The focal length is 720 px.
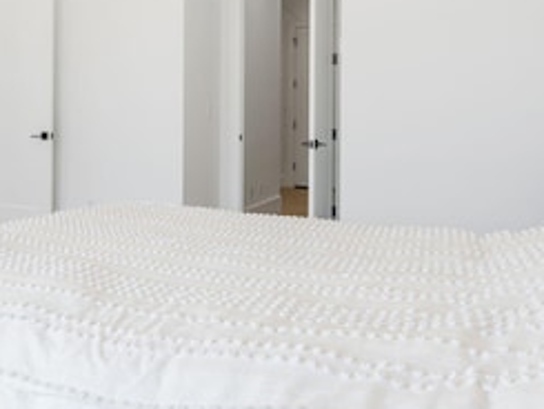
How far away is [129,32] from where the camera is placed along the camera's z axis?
5.05 metres

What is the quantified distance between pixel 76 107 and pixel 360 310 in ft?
13.6

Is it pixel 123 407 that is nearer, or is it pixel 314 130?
pixel 123 407

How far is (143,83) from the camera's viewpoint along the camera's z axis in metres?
5.06

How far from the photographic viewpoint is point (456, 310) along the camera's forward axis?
160 centimetres

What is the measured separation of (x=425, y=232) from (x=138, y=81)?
299 centimetres

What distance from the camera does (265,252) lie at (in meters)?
2.10

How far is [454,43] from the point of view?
4.41 m

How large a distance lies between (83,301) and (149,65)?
380 centimetres

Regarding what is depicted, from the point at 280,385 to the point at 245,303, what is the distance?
0.36 metres

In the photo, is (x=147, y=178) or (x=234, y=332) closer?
(x=234, y=332)

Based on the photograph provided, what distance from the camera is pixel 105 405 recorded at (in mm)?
1220

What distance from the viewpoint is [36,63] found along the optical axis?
5184 mm

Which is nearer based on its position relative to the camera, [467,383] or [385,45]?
[467,383]

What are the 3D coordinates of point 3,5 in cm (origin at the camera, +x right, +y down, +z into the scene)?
(-207, -154, 523)

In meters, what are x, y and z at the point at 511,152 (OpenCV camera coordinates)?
(1.27, -0.31, 4.39)

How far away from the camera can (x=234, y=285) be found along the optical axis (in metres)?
1.70

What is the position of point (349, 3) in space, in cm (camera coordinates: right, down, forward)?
(46, -123, 453)

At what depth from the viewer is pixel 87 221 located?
7.80 ft

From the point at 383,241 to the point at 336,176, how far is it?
2.56 m

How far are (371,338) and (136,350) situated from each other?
41 cm
